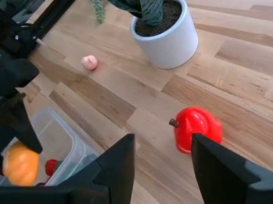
the white pot at <168, 36> above/below tool axis (wrist cam) ... 0.043 metres up
remaining TCP advance to the white pot at <168, 36> ... 0.225 metres
the white pot at <168, 36> lateral side vs the fingertips ... right
